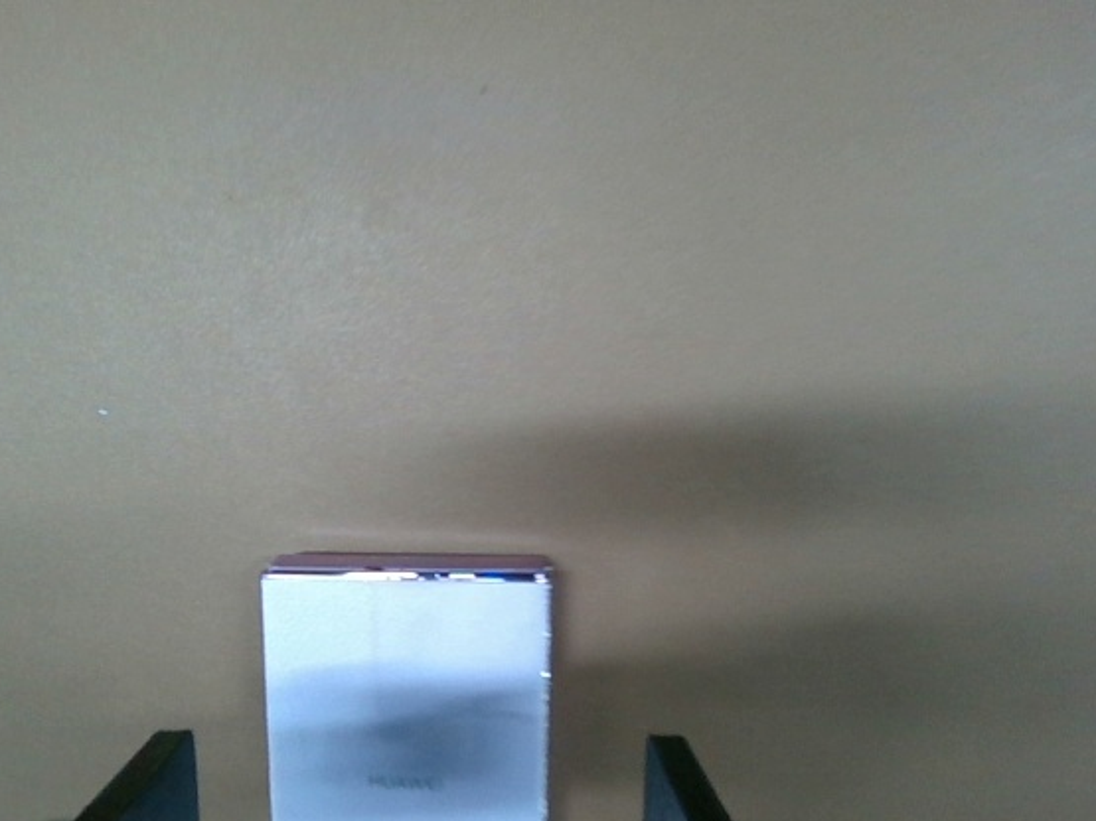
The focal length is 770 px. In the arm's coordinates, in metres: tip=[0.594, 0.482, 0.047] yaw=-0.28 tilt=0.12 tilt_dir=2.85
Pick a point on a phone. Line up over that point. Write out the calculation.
Phone: pixel (407, 721)
Going straight down, the gripper lands at: (450, 693)
Offset right in the picture: about -0.011 m
Offset up in the picture: about -0.007 m
Picture right, in the arm's axes = (cos(yaw), sin(yaw)) = (cos(-0.28), sin(-0.28)) = (0.961, -0.276)
Picture up, in the arm's axes = (-sin(yaw), cos(yaw)) = (0.276, 0.961)
Move = offset right * picture right + offset up * picture up = -0.011 * (0.961, -0.276) + (-0.007) * (0.276, 0.961) = (-0.013, -0.004) m
Goal = tip + move = (0.594, 0.482) + (-0.013, -0.004) = (0.581, 0.478) m
Length of the move = sqrt((-0.013)^2 + (-0.004)^2) = 0.014 m
Lined up before moving (within 0.02 m)? 0.014 < 0.02, so yes
